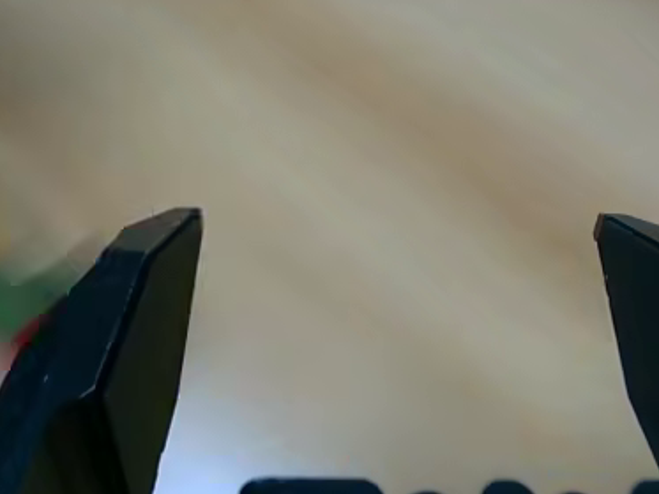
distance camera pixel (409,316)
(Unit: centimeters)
From the lens, pixel (409,316) is about 27.1 cm away.
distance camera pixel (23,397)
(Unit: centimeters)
From the lens, pixel (23,397) is about 8.0 cm away.
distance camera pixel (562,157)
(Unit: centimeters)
From the lens, pixel (562,157) is about 30.4 cm away.
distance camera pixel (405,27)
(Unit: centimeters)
From the lens, pixel (405,27) is about 34.9 cm away.
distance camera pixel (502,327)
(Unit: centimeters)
From the lens, pixel (502,327) is about 26.7 cm away.
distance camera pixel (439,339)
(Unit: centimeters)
From the lens, pixel (439,339) is about 26.6 cm away.
